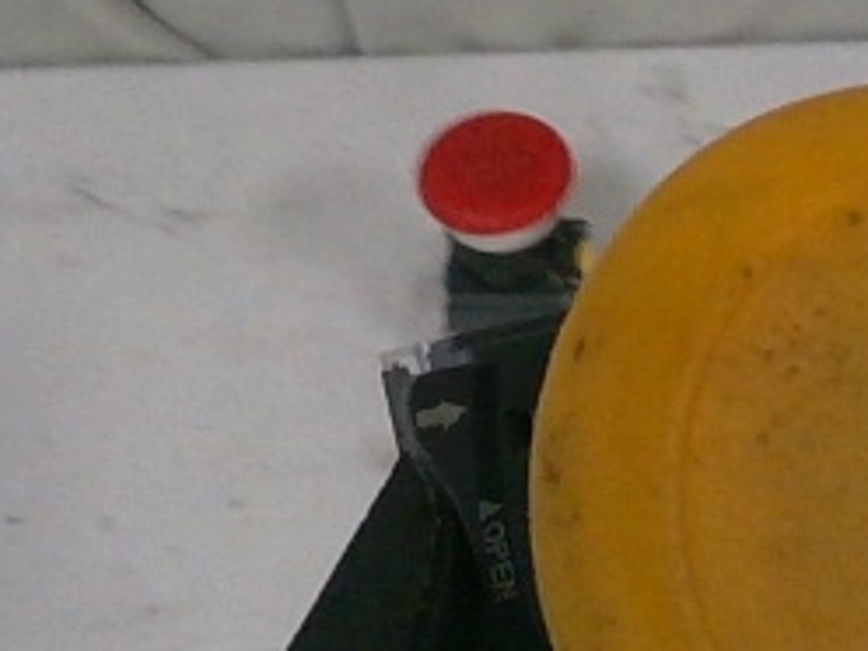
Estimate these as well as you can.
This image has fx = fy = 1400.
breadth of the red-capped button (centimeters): 4
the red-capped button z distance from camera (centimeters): 34
